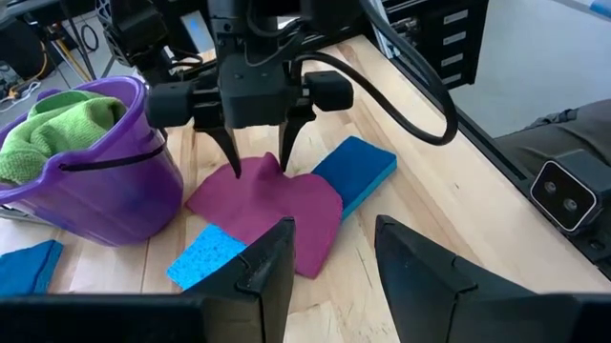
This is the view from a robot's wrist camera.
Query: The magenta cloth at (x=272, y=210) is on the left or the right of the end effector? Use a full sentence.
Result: Aligning the TCP with the magenta cloth at (x=272, y=210) requires a shift to the left.
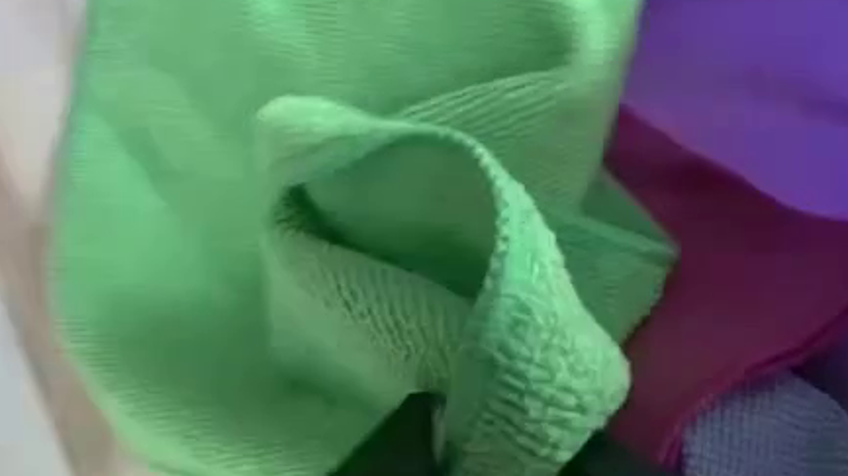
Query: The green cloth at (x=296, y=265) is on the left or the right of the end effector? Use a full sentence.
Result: Aligning the TCP with the green cloth at (x=296, y=265) requires a shift to the left.
